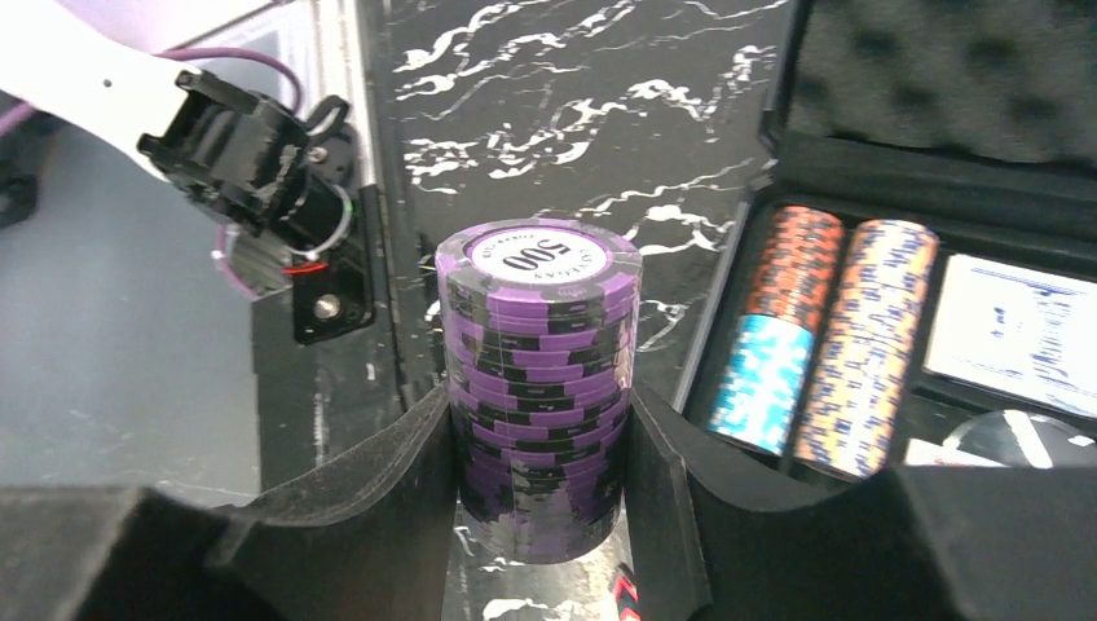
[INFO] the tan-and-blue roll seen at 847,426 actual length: 5.4 in
